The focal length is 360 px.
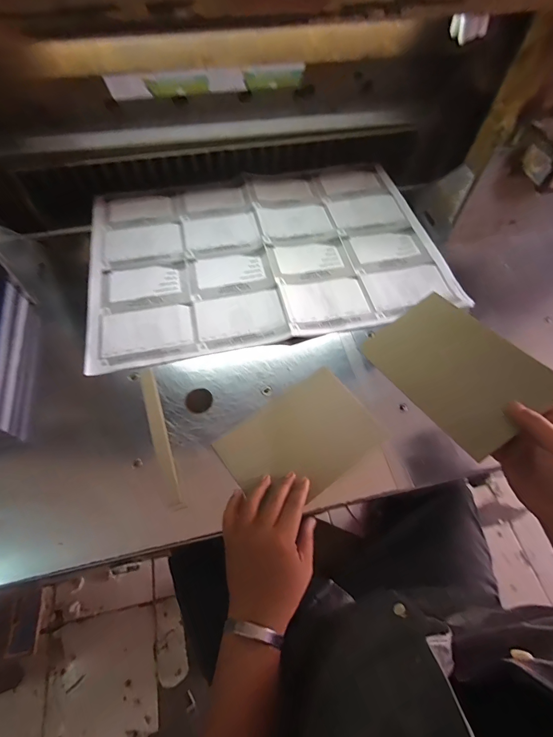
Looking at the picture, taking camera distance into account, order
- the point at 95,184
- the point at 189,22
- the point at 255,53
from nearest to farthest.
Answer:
the point at 189,22
the point at 255,53
the point at 95,184

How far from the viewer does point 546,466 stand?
367 mm

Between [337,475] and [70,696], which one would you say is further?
[70,696]

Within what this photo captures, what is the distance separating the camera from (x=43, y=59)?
41.9 centimetres

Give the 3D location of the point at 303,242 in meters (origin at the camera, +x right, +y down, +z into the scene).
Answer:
(0.051, -0.242, 0.687)

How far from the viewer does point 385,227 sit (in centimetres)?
72.6

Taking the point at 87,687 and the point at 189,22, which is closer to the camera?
the point at 189,22

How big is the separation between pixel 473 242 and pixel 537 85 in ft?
0.780

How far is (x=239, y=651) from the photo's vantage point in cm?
34.8

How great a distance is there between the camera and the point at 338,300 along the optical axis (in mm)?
622

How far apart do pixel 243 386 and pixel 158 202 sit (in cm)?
46.0

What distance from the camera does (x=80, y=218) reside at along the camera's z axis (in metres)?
0.716

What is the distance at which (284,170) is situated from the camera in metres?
0.783

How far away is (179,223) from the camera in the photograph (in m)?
0.707

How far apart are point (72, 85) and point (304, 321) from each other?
0.440m

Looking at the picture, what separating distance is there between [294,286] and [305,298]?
0.097 feet

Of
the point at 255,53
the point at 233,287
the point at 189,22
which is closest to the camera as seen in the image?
the point at 189,22

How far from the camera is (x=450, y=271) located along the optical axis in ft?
2.130

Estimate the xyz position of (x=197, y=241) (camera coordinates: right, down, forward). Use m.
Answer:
(-0.151, -0.243, 0.683)

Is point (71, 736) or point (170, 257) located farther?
point (71, 736)

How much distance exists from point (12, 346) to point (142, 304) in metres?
0.198

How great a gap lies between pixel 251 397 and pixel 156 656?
0.899 metres

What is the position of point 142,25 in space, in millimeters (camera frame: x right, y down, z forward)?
(-144, -369, 384)
